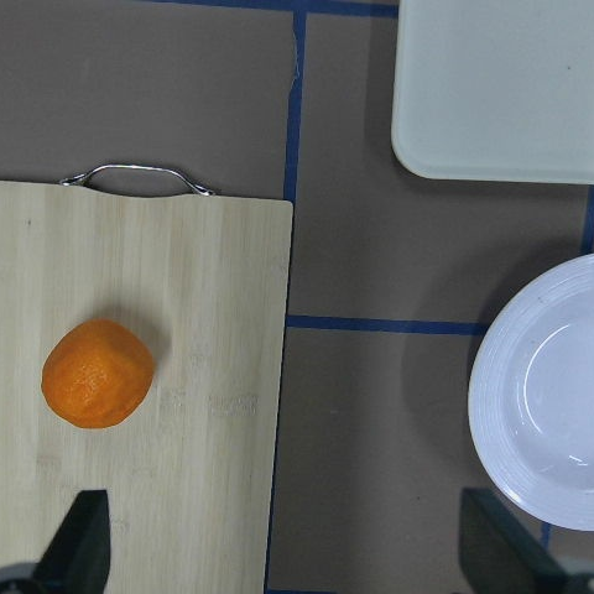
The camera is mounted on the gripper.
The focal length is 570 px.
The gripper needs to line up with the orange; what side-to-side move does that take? left by 4.1 inches
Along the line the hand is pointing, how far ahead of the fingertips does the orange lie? around 8.8 inches
